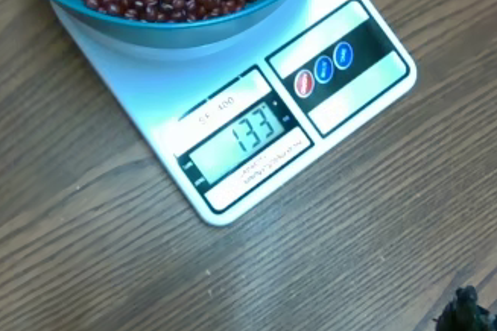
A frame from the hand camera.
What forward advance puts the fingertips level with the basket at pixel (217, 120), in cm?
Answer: Not in view.
